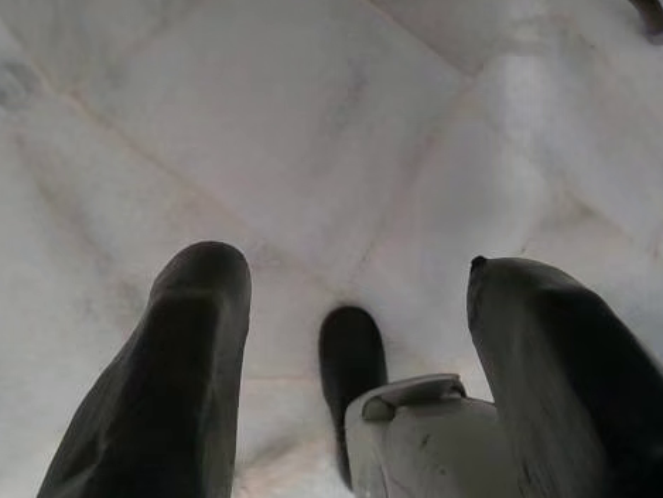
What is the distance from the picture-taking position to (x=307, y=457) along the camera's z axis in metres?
0.64

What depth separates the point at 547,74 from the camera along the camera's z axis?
675 millimetres

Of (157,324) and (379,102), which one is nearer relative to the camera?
(157,324)

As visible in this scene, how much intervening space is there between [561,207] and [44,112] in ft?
2.00

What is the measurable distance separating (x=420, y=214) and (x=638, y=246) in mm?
262

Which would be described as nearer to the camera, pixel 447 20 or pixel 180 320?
pixel 180 320

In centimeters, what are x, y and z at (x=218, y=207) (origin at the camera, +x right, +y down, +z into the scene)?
(-12.9, -4.8, 64.2)

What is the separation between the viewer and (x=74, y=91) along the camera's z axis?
63.2 cm

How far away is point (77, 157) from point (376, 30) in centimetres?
37.9

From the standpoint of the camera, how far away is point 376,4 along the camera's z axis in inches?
25.98

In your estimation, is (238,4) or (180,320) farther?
(238,4)

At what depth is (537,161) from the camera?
67.2 cm

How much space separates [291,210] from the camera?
648 mm

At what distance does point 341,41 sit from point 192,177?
236 millimetres

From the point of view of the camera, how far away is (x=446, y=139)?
663 mm

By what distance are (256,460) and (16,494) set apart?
0.27 meters

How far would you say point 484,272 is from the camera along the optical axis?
0.339ft

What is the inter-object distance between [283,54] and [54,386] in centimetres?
45.9

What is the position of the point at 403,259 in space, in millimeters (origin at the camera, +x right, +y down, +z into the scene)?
(82, 12, 656)

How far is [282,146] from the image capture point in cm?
64.9

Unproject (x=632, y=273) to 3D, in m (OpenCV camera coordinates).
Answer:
(0.352, 0.028, 0.680)
